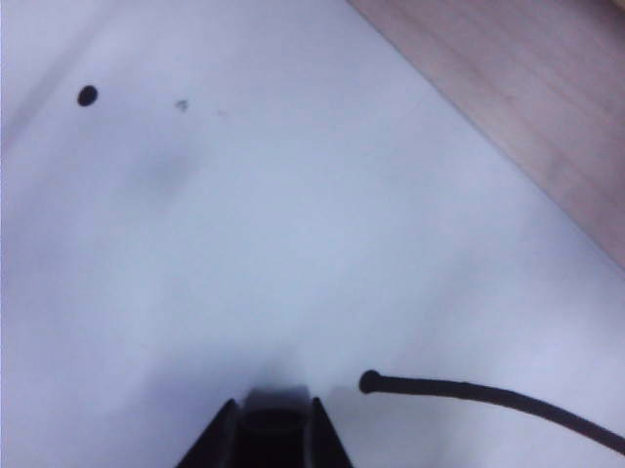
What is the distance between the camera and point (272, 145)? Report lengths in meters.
0.112 meters.
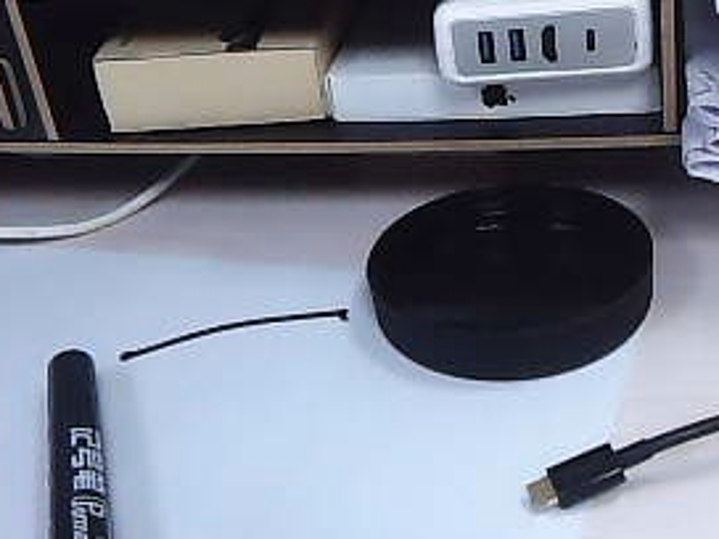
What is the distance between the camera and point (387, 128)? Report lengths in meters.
0.466 meters.
